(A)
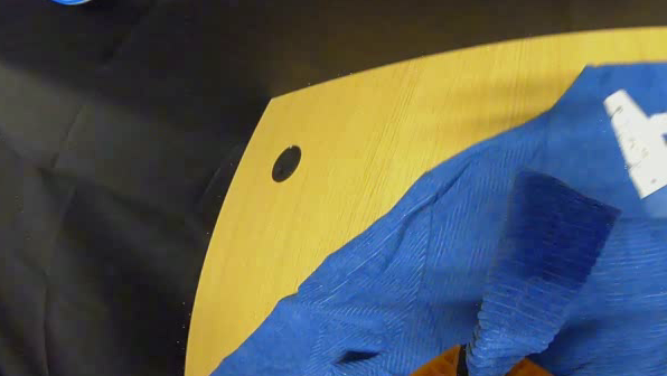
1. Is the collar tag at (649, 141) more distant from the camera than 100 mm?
yes
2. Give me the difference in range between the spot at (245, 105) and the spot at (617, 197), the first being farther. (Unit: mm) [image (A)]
about 420 mm
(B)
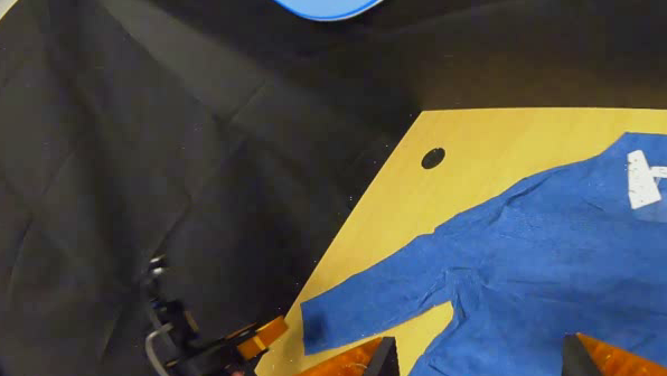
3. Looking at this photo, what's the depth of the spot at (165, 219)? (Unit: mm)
about 1067 mm
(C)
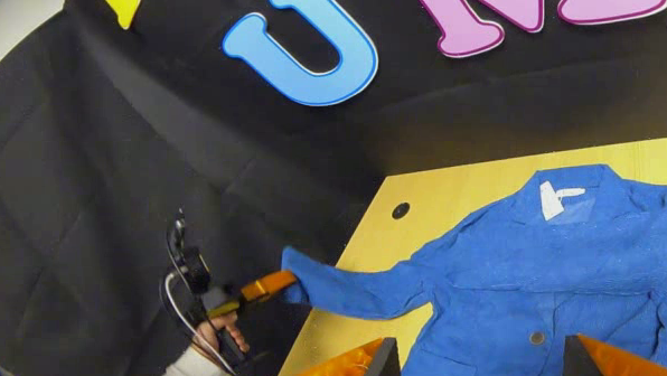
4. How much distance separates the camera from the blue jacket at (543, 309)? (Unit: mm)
about 440 mm
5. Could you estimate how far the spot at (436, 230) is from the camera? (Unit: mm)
about 774 mm
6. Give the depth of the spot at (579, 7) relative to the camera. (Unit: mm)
about 344 mm
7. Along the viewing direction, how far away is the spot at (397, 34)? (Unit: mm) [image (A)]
about 361 mm
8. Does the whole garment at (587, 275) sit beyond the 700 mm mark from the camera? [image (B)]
no
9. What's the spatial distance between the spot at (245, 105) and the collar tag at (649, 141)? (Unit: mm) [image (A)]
about 582 mm
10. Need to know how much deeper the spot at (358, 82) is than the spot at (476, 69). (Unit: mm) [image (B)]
about 213 mm
